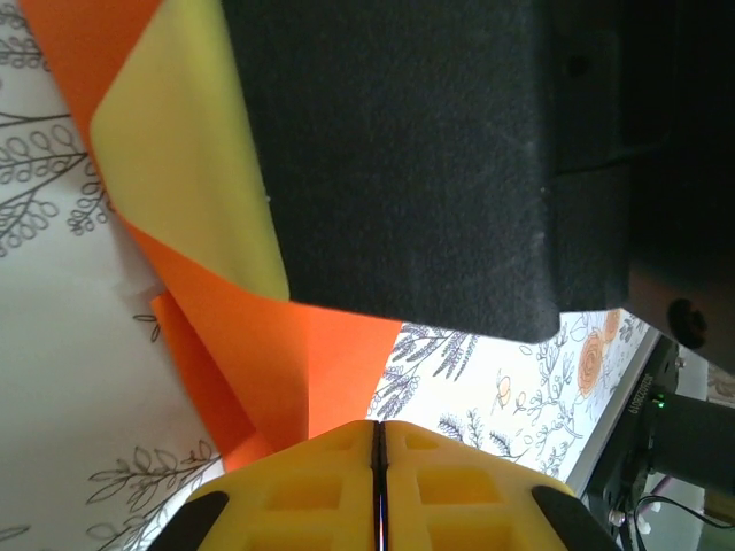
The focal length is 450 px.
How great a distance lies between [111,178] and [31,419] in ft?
0.14

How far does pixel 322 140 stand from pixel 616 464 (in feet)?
1.11

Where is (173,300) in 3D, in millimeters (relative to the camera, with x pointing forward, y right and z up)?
(87, -39, -5)

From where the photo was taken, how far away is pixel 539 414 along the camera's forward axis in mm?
221

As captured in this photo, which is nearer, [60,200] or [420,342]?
[60,200]

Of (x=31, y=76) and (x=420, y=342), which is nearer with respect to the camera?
(x=31, y=76)

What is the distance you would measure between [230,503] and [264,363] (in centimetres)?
3.9

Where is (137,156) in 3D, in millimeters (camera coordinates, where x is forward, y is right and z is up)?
(60, -32, 16)

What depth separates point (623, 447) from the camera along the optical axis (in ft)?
1.02

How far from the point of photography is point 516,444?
0.675 feet

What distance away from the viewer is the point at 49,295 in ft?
0.24

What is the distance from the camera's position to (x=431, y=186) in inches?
1.87

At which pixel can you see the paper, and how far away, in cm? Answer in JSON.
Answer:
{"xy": [277, 357], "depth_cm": 10.0}

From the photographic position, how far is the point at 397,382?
0.456 ft

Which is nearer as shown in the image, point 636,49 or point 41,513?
point 636,49

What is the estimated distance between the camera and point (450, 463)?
0.234ft

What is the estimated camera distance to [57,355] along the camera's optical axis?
74 mm

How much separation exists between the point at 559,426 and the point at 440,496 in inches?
7.85
